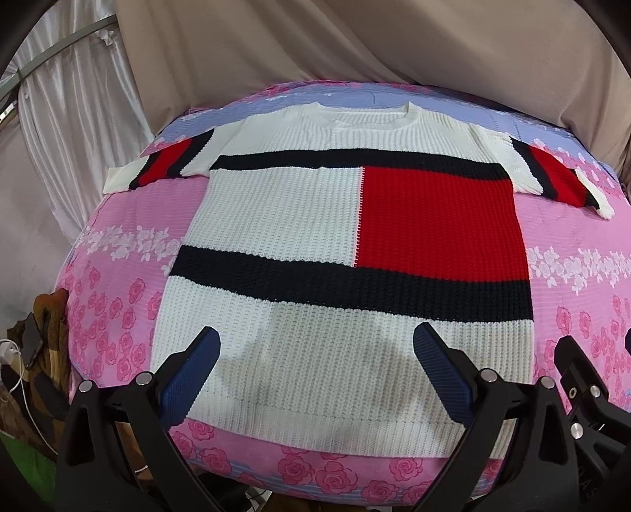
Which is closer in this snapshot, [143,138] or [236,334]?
[236,334]

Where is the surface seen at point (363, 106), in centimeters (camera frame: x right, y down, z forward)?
(10.2, -31.9, 43.3)

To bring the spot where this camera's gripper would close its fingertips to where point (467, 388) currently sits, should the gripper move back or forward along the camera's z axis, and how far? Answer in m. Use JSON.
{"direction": "back", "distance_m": 0.070}

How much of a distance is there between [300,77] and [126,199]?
570mm

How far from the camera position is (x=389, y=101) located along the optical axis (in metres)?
0.440

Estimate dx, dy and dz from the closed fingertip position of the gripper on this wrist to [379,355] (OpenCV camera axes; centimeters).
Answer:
(5.7, 5.1, 6.7)

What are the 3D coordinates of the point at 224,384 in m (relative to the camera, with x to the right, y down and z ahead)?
(-0.086, 0.121, 0.200)

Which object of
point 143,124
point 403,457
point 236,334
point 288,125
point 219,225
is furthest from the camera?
point 143,124

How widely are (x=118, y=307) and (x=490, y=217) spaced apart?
1.750 ft

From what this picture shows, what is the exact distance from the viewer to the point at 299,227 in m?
0.281

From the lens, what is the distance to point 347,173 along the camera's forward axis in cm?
31.9

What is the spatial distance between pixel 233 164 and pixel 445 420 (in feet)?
1.452

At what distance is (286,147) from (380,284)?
10.81 inches

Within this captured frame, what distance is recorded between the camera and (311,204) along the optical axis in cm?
29.8

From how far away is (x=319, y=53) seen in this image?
482 mm

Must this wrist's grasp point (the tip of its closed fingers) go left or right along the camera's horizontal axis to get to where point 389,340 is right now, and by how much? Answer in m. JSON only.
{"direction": "right", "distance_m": 0.068}

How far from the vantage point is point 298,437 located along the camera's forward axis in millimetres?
171

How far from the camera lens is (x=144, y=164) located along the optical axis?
463mm

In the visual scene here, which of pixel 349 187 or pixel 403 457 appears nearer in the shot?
pixel 403 457

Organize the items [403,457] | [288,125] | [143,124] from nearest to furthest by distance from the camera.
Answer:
[403,457] < [288,125] < [143,124]

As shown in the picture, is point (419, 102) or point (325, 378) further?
point (419, 102)

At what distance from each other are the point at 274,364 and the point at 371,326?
9.6 cm

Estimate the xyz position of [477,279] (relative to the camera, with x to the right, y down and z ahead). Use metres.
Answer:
(0.173, 0.023, 0.217)

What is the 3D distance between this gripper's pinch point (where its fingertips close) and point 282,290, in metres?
0.117

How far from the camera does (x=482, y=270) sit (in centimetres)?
22.1

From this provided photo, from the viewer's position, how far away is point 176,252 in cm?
29.7

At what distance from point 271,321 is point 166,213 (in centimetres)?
27.2
